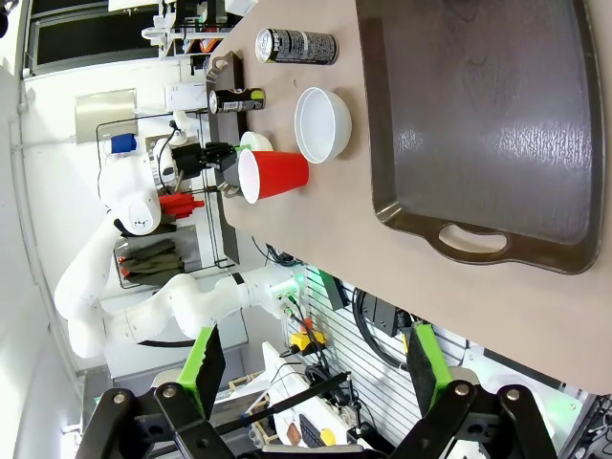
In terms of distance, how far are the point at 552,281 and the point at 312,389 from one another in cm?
60.3

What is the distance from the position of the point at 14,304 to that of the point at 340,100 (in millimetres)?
3452

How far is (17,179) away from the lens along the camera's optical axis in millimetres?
2721

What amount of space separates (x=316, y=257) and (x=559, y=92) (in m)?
0.509

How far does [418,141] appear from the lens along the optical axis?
0.381 meters

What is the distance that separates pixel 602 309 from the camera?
22.4 centimetres

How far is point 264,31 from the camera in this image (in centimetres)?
42.2

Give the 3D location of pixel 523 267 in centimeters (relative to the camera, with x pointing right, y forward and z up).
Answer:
(21.0, 29.8, -3.0)

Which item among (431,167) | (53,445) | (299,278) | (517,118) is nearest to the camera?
(517,118)

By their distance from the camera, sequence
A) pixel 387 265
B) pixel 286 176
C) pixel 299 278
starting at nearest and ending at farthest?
pixel 387 265
pixel 286 176
pixel 299 278

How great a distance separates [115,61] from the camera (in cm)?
317.4

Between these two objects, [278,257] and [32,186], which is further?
[32,186]

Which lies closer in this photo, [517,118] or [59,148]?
[517,118]

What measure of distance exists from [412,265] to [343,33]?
1.136 ft

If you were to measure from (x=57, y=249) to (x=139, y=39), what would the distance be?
2583mm

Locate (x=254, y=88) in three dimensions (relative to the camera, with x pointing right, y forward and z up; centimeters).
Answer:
(-13.0, 74.8, 34.4)

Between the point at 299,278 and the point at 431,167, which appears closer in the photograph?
the point at 431,167

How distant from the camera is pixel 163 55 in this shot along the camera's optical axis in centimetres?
272.7

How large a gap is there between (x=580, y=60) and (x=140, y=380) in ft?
14.435

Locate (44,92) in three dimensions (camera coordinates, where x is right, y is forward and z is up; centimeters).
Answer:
(-298.7, 282.4, 162.2)

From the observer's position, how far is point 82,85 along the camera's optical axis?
3.031m

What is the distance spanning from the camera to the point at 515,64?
0.819ft

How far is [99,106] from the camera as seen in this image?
3177mm
